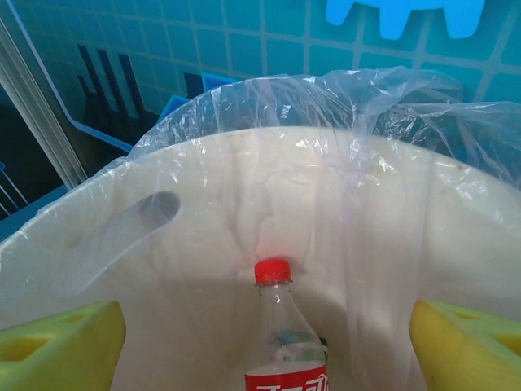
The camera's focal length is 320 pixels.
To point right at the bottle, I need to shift 17 mm to the right and 140 mm down.
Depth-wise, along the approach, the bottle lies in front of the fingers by 92 mm.
